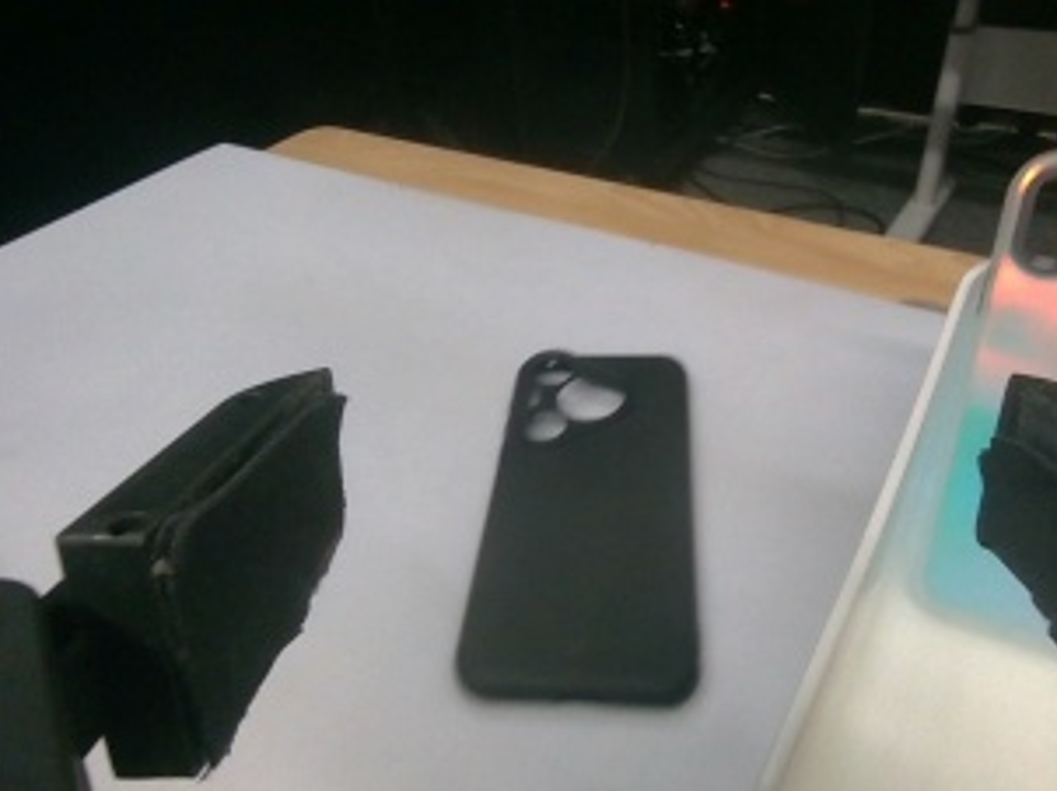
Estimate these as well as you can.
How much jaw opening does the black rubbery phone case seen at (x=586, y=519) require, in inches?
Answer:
2.9
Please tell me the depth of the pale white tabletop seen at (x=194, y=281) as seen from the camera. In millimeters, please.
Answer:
454
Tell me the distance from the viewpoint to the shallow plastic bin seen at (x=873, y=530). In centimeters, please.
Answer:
16.3
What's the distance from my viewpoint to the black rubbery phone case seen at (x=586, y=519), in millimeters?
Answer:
279
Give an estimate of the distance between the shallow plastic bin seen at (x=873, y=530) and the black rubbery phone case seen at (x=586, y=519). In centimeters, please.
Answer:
13.3
